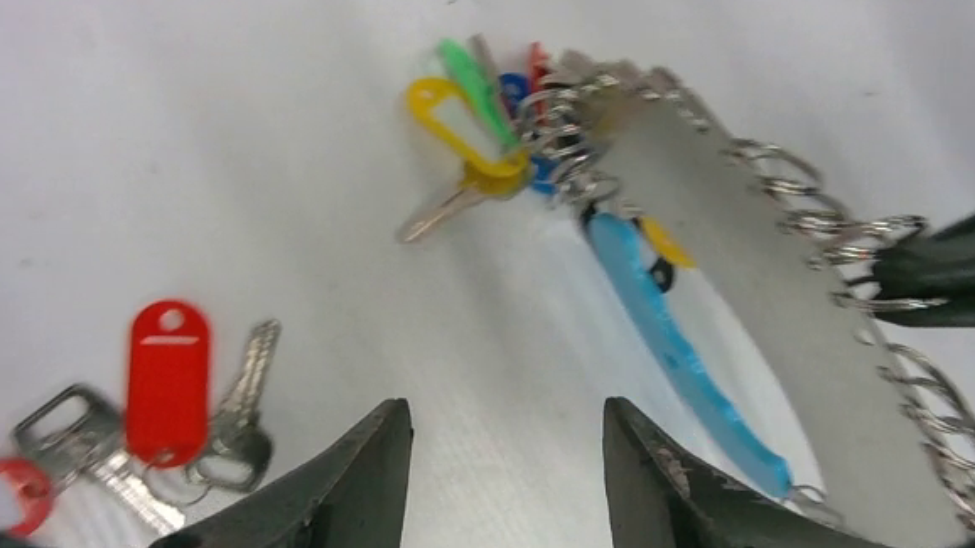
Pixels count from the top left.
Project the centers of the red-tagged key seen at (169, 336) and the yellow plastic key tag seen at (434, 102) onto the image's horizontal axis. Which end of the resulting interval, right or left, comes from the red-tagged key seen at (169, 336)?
left
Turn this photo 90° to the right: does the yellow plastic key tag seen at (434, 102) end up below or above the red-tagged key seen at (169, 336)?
below
